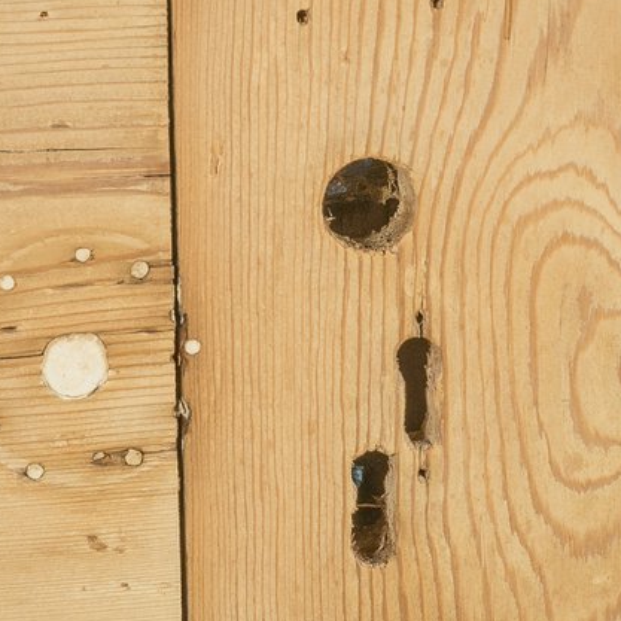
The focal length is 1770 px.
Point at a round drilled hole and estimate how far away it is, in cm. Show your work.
Position in the image: (368, 204)
Edges: (328, 228), (408, 180)
Apparent span = √((408 - 328)² + (228 - 180)²) = 93 px
Real span ≈ 2.2 cm
Distance from the camera = focal length × real span / apparent span = 1770 × 2.2 / 93 = 41.9 cm
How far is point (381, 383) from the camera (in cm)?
42.0
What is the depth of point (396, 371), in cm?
42.0
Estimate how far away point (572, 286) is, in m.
0.421
